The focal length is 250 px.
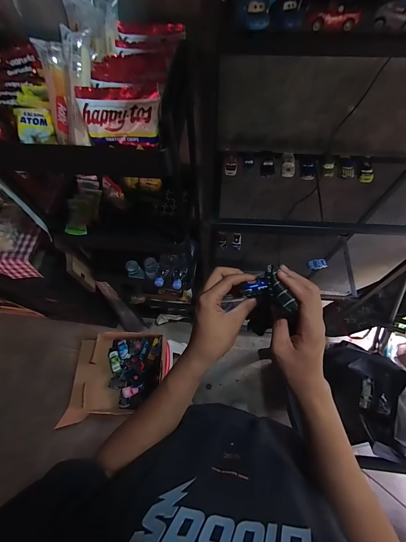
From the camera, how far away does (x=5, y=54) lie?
0.474m

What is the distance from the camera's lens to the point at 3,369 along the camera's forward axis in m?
1.517

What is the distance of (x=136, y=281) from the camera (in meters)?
1.122

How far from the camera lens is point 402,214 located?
2.827ft

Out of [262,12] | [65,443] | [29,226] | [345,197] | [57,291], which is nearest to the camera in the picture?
[262,12]

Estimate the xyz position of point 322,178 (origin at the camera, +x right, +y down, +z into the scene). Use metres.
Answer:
(0.400, -0.307, 0.828)

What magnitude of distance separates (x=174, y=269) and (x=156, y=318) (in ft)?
1.847

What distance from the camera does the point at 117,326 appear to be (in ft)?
4.703

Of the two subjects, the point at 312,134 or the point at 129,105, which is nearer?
the point at 129,105

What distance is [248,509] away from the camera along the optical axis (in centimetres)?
22.1

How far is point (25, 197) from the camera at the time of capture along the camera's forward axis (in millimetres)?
590

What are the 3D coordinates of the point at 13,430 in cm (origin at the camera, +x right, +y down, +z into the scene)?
(-93.8, 78.9, 123.0)

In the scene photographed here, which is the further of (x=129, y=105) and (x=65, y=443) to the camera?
(x=65, y=443)

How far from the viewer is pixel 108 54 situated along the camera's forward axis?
17.75 inches

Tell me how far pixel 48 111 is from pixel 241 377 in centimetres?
130.8

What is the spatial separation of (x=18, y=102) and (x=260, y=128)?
53.3cm

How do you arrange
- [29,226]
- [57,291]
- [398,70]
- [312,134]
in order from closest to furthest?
[398,70] < [312,134] < [29,226] < [57,291]

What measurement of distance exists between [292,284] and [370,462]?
844mm

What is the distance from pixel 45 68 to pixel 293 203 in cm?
75.3

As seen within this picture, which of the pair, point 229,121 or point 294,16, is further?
point 229,121

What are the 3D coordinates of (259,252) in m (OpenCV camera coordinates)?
(0.259, -0.082, 1.137)

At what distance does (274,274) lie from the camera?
0.306 metres

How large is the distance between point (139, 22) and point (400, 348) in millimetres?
1631
